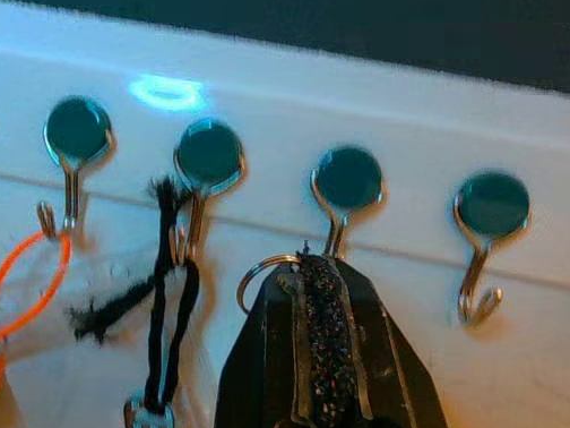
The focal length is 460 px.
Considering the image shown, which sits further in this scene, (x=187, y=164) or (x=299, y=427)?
(x=187, y=164)

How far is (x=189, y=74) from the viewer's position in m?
0.14

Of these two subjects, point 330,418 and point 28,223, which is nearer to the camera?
point 330,418

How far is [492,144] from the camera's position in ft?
0.43

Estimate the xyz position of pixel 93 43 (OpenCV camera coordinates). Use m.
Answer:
(-0.059, -0.053, 0.139)

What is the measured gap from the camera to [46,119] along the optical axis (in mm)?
139

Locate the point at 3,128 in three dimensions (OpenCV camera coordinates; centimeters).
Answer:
(-8.9, -2.7, 14.0)

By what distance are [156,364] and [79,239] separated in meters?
0.04

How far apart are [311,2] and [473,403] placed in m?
0.13

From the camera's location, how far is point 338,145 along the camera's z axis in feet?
0.43

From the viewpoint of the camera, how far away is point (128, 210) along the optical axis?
13.8cm

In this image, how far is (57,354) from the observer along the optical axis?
0.447 feet

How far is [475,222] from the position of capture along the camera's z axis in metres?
0.13

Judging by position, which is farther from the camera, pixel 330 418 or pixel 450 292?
pixel 450 292

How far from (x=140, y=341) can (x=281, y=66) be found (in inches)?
3.63

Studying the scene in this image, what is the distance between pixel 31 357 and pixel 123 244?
0.04 m

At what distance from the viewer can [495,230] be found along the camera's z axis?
0.13m

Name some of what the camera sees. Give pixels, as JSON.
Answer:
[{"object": "ring", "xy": [260, 280]}]
